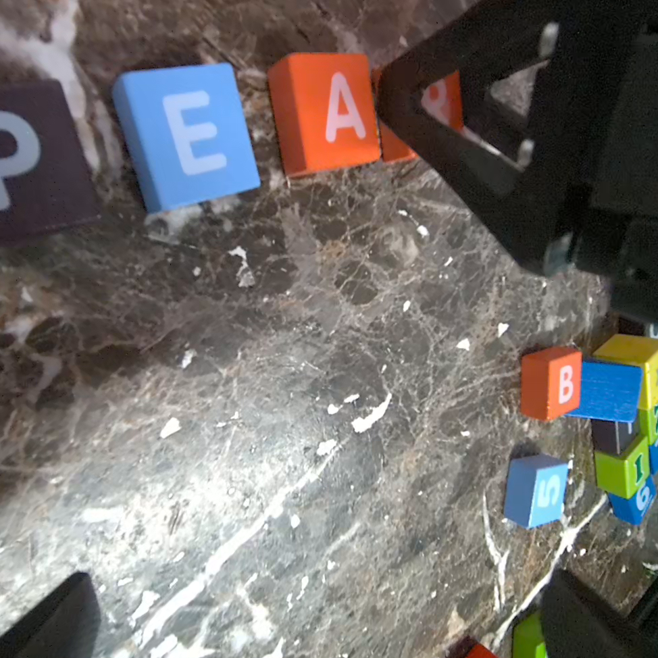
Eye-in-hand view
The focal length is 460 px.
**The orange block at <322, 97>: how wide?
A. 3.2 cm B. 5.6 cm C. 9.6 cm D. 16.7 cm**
A

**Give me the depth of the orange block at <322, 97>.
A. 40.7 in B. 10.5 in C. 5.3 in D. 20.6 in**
C

